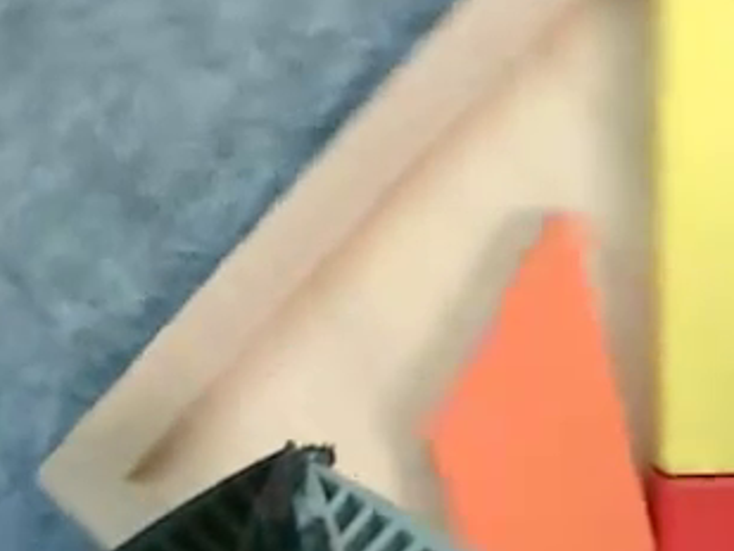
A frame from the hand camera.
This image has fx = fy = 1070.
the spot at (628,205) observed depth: 5.8 in
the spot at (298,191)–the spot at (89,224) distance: 1.3 in
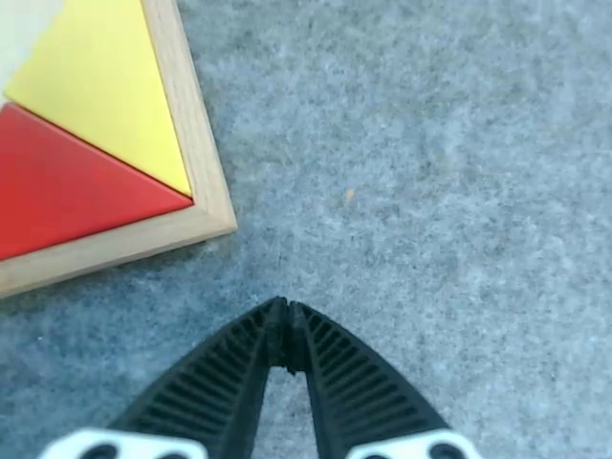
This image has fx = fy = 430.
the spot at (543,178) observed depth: 5.6 in
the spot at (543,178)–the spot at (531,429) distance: 3.1 in
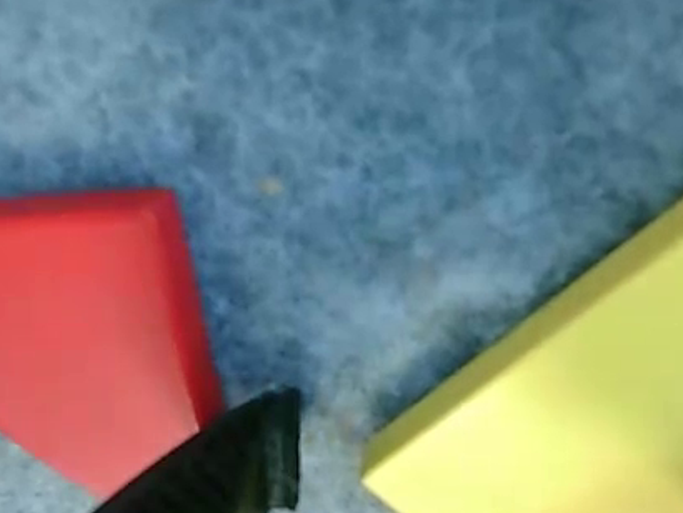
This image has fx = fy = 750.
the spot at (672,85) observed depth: 3.5 in
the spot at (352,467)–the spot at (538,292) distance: 1.7 in
